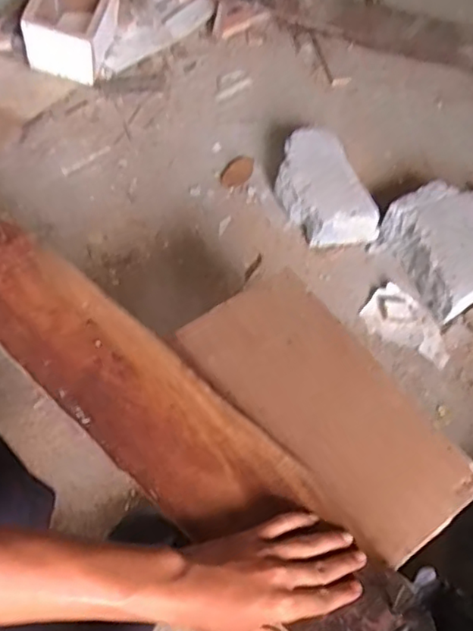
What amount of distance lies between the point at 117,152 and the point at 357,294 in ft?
1.622

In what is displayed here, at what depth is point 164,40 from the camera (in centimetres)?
126.1

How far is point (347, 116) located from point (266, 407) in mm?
759

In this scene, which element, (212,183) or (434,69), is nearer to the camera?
(212,183)

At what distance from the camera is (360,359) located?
0.642m

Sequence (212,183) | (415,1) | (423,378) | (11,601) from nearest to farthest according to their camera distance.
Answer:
(11,601), (423,378), (212,183), (415,1)

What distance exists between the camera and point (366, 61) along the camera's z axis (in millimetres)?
1244

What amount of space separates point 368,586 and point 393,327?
481mm

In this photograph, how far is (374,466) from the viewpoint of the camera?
1.948 feet

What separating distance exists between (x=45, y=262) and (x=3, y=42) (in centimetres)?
76.2

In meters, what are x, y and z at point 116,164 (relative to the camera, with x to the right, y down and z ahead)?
(-0.211, -0.263, 1.077)

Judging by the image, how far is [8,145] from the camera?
1.059 meters

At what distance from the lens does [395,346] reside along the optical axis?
90.8cm

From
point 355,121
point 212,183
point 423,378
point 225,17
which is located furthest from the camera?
point 225,17

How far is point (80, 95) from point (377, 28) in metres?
0.622

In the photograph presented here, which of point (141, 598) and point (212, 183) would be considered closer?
point (141, 598)

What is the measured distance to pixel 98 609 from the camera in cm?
42.2

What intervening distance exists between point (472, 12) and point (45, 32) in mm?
953

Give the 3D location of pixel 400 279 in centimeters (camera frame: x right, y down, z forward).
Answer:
(26.8, -5.6, 98.6)

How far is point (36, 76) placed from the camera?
1.157 metres

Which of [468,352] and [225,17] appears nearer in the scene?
[468,352]

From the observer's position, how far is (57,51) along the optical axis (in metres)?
1.138

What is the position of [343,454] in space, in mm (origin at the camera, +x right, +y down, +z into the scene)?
(109, 142, 600)
